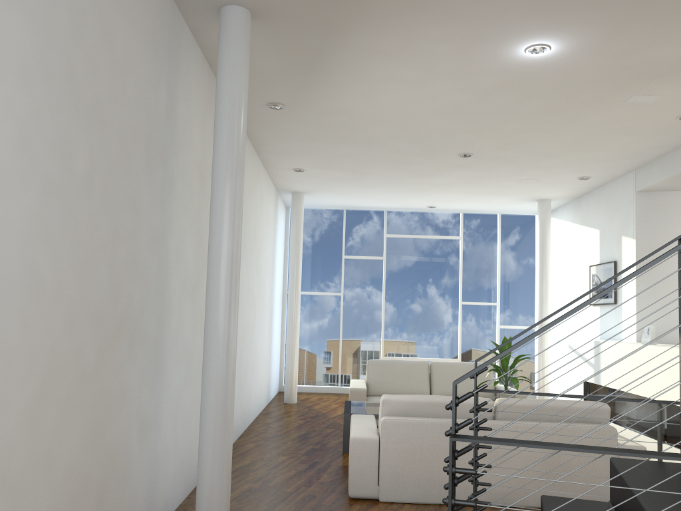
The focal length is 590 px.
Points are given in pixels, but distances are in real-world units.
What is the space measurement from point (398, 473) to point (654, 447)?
229cm

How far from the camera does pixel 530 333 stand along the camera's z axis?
25.3 feet

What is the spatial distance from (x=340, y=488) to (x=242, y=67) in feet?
7.70

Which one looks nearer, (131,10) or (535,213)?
(131,10)

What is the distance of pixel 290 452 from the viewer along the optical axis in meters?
4.28

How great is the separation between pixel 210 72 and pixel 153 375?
1820 mm

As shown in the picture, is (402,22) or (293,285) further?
(293,285)

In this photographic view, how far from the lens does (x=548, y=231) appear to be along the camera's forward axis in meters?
6.74

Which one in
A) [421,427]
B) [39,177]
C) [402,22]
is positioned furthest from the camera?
[421,427]

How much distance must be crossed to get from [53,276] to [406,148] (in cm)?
366

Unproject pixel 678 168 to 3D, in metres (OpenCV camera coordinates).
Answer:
(2.67, -0.81, 4.65)

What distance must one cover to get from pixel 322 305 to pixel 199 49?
4.90 m

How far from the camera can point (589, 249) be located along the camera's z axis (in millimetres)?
6301

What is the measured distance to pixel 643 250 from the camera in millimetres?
5289

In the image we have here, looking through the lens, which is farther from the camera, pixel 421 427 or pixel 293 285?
pixel 293 285

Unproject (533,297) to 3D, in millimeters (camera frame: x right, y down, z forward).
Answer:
(2537, 352, 7743)

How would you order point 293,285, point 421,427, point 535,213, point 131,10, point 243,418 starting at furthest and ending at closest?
point 535,213
point 293,285
point 243,418
point 421,427
point 131,10

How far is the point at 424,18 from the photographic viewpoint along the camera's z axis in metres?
2.78

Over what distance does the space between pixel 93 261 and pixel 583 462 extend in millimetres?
2675

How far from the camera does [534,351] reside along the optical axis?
769 centimetres

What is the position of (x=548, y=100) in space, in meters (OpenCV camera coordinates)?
(1.33, -1.08, 3.76)

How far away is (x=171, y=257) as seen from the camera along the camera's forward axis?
2.76 m

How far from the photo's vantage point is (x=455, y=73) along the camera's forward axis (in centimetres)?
339
